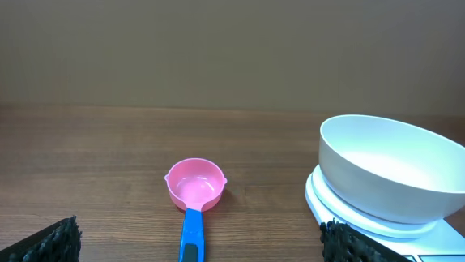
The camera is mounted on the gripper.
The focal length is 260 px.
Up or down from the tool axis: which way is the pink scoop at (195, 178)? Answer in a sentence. To aim directly at the pink scoop at (195, 178), the end effector must shift, in its own frame, down.
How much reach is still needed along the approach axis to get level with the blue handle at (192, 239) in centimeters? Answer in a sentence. The forward distance from the fingertips along the approach axis to the blue handle at (192, 239) is 13.1 centimetres.
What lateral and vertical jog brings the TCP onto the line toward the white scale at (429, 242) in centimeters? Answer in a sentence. For a straight-on approach to the white scale at (429, 242), shift the end effector 24.1 centimetres right and 15.0 centimetres down.
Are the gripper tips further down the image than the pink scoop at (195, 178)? Yes.
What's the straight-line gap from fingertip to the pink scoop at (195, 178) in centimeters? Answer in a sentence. The distance from the fingertips to the pink scoop at (195, 178) is 27.5 centimetres.
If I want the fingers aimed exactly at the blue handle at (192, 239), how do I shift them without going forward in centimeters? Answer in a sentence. The lateral and vertical move bringing the gripper in line with the blue handle at (192, 239) is 1.6 centimetres left and 14.0 centimetres down.
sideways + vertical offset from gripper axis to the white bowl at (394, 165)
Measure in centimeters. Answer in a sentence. The in-plane displacement from the gripper axis to the white bowl at (394, 165) amounts to 25.6 centimetres right and 11.4 centimetres down.
